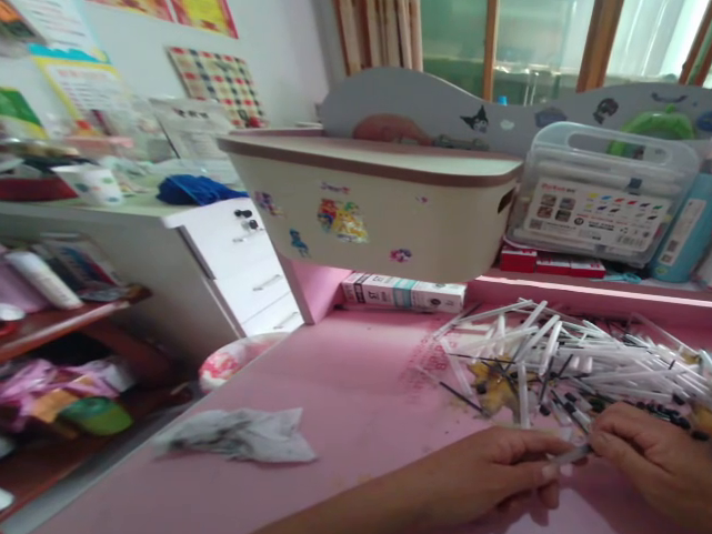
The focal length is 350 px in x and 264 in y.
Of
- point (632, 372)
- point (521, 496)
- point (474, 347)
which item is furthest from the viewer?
point (474, 347)

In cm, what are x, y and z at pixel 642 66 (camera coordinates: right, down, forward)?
(209.9, -213.9, 225.3)

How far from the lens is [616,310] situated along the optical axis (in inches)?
16.54

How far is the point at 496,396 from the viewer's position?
336 millimetres

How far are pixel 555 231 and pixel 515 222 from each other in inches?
1.84

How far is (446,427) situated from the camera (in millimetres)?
314

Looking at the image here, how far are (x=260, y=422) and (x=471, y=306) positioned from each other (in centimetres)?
31.7

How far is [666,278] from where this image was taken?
28.5cm

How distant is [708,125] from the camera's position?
260 mm

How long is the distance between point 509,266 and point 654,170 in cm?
18.9

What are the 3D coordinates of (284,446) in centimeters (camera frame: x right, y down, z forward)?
(-5.8, 20.3, 32.9)

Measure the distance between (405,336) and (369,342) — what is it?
0.149ft

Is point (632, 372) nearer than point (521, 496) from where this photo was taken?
No

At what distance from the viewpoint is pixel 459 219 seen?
0.284m

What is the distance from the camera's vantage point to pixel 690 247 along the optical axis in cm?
26.1

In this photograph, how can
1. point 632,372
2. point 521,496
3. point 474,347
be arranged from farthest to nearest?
point 474,347 → point 632,372 → point 521,496

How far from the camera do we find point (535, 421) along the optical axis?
294 millimetres

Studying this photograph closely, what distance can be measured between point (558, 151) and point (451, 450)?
1.144ft

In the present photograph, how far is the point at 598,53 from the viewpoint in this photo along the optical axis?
164.4 cm

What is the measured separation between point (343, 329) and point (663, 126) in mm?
499

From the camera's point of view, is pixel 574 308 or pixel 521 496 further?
pixel 574 308

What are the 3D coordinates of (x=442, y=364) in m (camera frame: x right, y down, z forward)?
(0.095, 0.155, 0.404)
